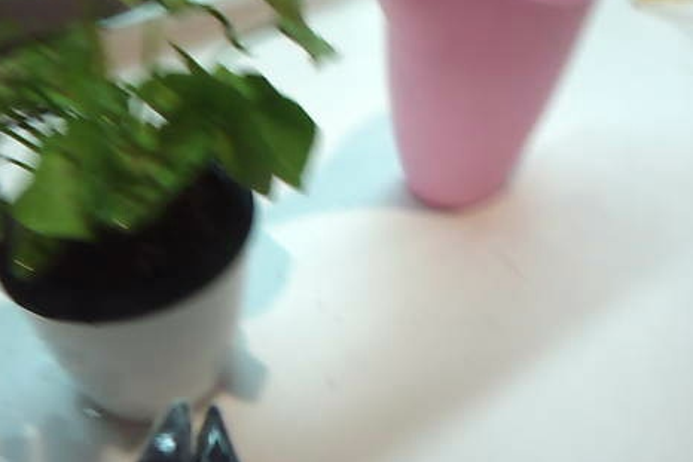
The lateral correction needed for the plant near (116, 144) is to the left.
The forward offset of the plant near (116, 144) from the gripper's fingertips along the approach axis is 168 mm.
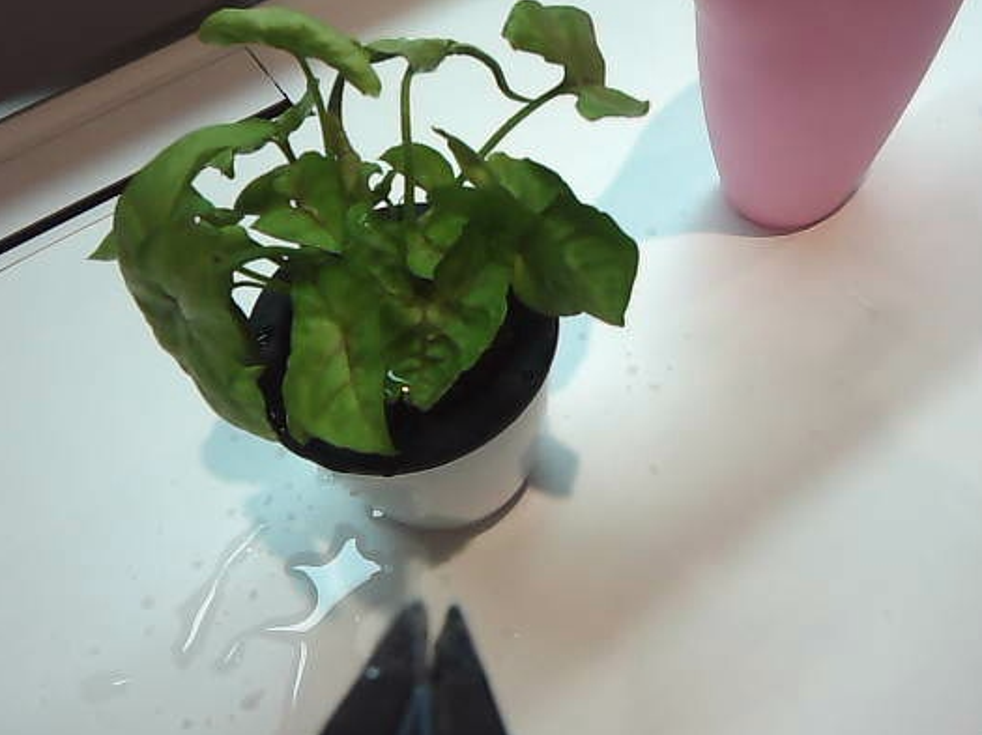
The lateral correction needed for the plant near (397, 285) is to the left.
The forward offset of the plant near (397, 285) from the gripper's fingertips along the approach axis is 174 mm.
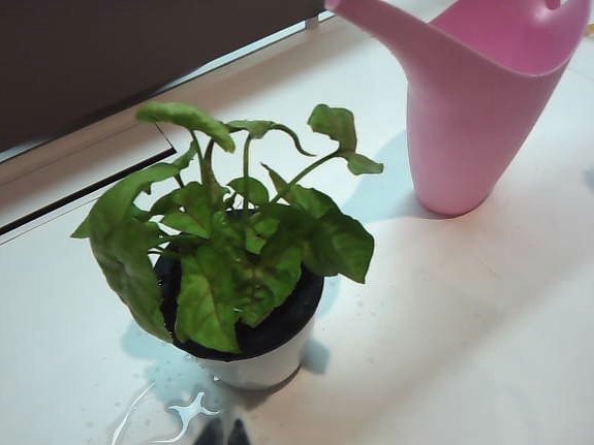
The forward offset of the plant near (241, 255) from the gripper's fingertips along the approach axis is 170 mm.
